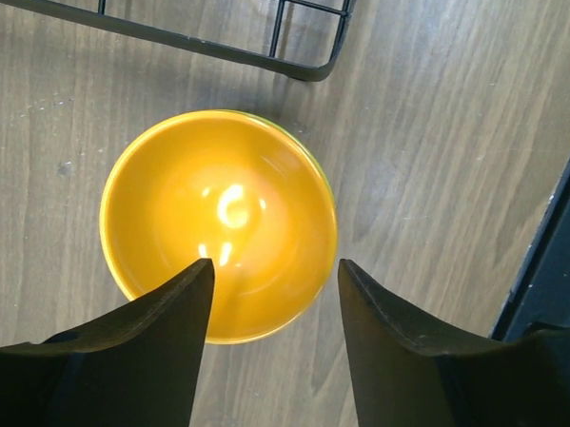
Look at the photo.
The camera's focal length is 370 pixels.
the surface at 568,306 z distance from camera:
24.8 centimeters.
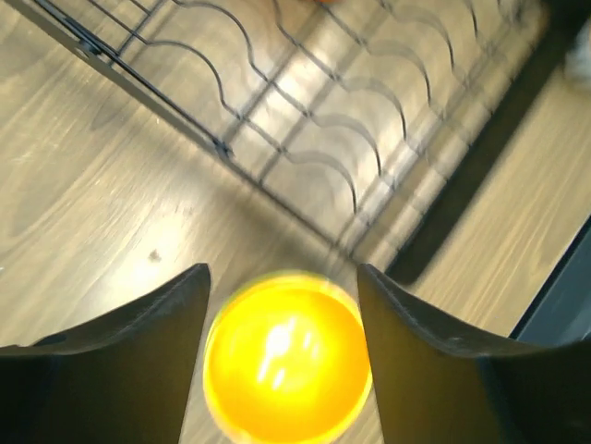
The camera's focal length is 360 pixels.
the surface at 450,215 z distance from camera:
26.2 centimeters.
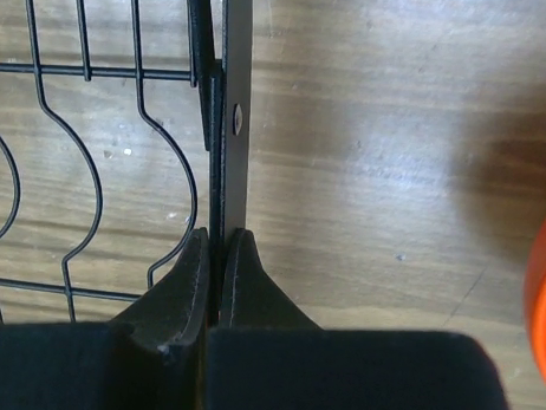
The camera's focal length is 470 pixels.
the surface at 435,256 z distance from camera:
19.6 centimeters.
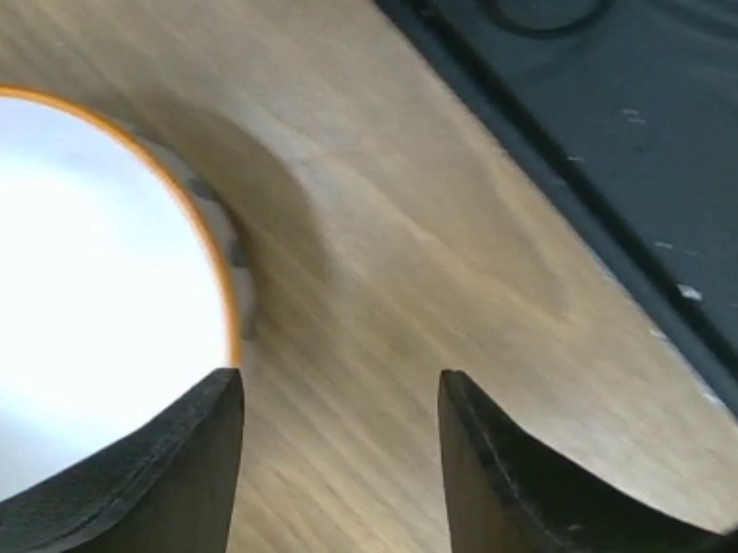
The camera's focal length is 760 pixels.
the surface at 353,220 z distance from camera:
21.2 centimeters.
